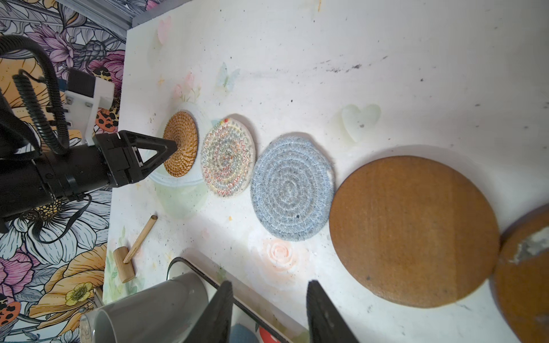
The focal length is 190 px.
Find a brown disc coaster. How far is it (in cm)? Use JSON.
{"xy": [412, 232], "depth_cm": 14.8}
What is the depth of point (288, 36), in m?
0.223
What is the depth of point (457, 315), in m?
0.141
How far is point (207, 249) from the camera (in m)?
0.300
